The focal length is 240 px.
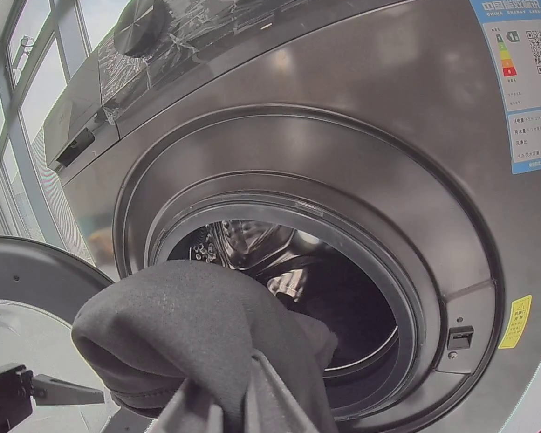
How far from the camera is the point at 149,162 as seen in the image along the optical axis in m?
0.22

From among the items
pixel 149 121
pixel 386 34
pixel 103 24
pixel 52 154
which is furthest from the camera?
pixel 103 24

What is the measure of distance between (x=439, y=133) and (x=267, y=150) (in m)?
0.12

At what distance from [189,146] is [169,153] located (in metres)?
0.03

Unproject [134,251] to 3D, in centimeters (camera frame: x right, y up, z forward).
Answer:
(-18.0, -4.8, 28.8)

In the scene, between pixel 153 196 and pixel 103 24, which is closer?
pixel 153 196

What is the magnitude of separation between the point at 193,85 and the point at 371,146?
13.8cm

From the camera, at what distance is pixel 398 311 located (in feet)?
0.61

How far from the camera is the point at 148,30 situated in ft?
0.51

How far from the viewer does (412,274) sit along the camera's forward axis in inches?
6.92

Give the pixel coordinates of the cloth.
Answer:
(190, 329)

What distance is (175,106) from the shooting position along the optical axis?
0.598ft

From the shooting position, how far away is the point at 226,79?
0.16 metres

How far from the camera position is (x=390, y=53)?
0.12 metres

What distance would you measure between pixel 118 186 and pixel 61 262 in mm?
136

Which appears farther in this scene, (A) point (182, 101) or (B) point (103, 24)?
(B) point (103, 24)

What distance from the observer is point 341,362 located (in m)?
0.34

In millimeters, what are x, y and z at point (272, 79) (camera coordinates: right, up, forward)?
(4, 93, 153)
